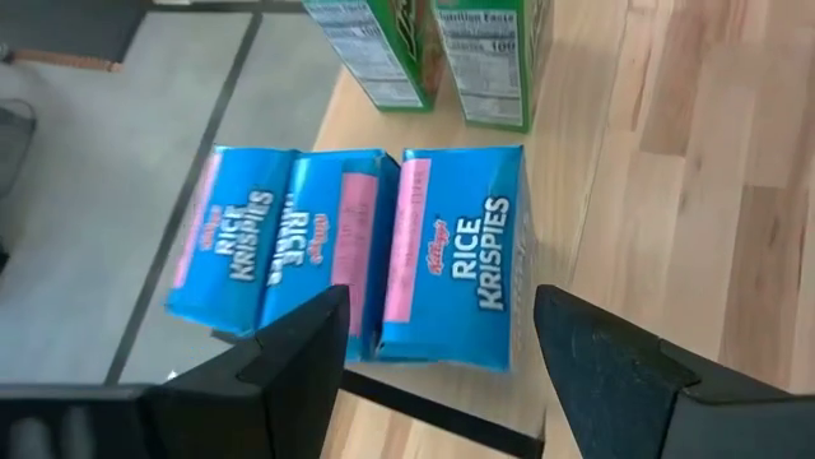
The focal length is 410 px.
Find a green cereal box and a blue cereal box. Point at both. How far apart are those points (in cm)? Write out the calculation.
Green cereal box: at (380, 31), depth ≈ 21.3 cm
Blue cereal box: at (460, 259), depth ≈ 12.2 cm
Gap across the image ≈ 11.7 cm
Depth gap = 21.3 - 12.2 = 9.1 cm
Total distance = sqrt(gap across the image^2 + depth gap^2) = sqrt(11.7^2 + 9.1^2) = 14.8 cm
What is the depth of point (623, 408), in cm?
6.9
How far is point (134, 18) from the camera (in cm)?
220.2
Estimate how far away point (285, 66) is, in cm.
174.6
